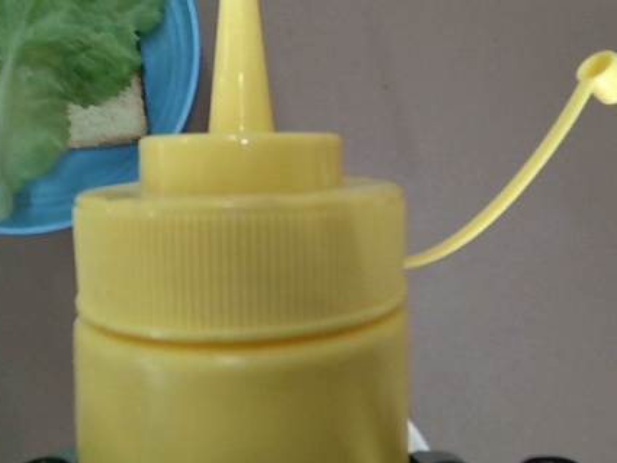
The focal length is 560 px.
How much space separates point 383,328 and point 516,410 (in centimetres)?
25.1

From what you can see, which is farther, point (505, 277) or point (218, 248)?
point (505, 277)

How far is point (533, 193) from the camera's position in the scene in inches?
13.07

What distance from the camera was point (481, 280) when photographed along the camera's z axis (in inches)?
13.17

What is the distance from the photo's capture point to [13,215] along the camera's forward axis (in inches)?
12.03

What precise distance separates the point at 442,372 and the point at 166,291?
0.29m

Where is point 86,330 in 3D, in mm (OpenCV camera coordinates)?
(-34, 15, 86)

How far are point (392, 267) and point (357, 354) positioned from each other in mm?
88

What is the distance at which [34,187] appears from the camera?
0.31 meters

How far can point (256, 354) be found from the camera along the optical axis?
3.17 inches

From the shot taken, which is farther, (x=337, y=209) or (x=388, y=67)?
(x=388, y=67)

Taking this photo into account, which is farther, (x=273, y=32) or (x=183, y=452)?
(x=273, y=32)

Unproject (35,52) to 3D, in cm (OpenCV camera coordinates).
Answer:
(-14.2, -9.3, 28.7)

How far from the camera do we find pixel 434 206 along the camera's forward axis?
331 mm

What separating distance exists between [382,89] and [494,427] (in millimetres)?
213

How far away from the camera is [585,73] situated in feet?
0.87

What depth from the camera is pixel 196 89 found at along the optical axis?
1.060 ft

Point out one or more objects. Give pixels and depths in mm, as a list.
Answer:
- bread (108, 122): 307 mm
- bottle (238, 341): 80 mm
- lettuce (44, 22): 283 mm
